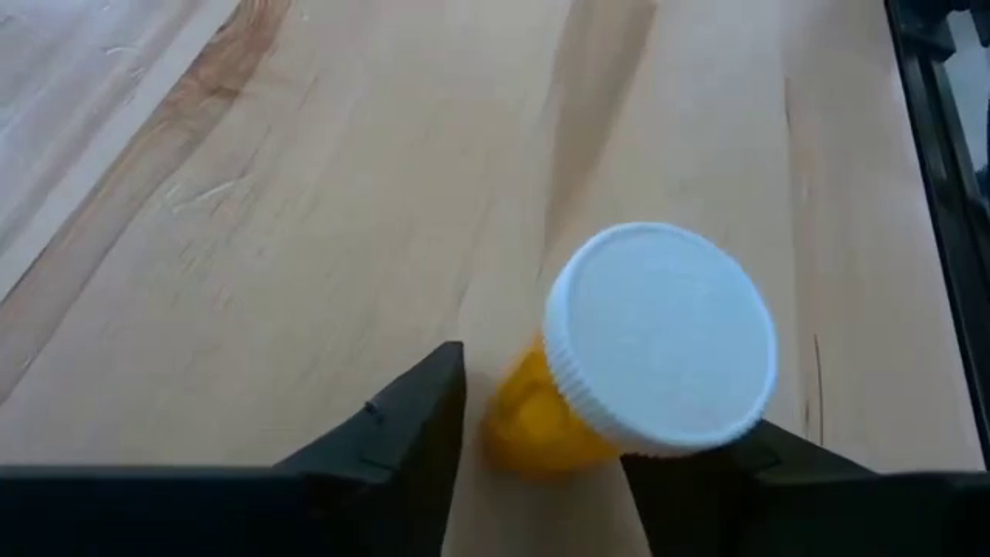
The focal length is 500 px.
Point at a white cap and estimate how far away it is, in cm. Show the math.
Location: (621, 370)
Endpoints: (630, 224), (687, 452)
Span in the image = √((687 - 630)² + (452 - 224)²) = 235 px
Actual span ≈ 2.7 cm
Depth = focal length × actual span / span in the image = 500 × 2.7 / 235 = 5.7 cm
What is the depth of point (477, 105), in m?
0.141
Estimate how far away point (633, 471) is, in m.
0.091
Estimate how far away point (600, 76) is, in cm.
15.6
